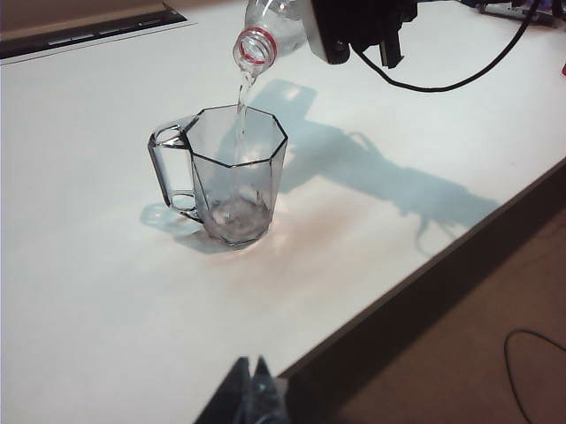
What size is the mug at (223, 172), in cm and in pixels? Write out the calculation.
Actual size ≈ 10.5 cm
Edge pixels: (151, 159), (279, 183)
Size in pixels = √((279 − 151)² + (183 − 159)²) = 130 px
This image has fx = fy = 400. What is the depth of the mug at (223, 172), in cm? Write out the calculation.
Distance = focal length × actual size / size in pixels = 400 × 10.5 / 130 = 32.3 cm
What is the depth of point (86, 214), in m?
0.38
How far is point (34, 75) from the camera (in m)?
0.53
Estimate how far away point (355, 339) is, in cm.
113.0
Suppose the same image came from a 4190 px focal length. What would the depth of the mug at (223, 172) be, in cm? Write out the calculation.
Distance = focal length × actual size / size in pixels = 4190 × 10.5 / 130 = 338.4 cm
